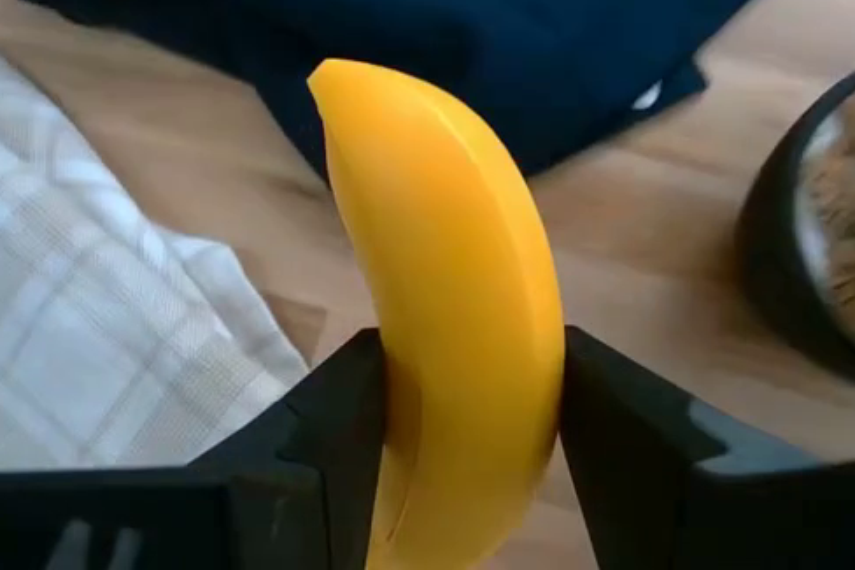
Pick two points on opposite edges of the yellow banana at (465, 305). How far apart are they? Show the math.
Real span ≈ 2.9 cm
Edges: (378, 316), (559, 295)
Apparent span = √((559 − 378)² + (316 − 295)²) = 182 px
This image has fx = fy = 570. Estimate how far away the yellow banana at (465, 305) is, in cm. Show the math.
Depth = focal length × real span ÷ apparent span = 570 × 2.9 ÷ 182 = 9.1 cm
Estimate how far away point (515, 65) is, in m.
0.19
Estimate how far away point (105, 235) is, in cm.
18.0
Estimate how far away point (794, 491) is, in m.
0.04
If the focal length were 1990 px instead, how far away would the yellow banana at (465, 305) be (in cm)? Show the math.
Depth = focal length × real span ÷ apparent span = 1990 × 2.9 ÷ 182 = 31.7 cm
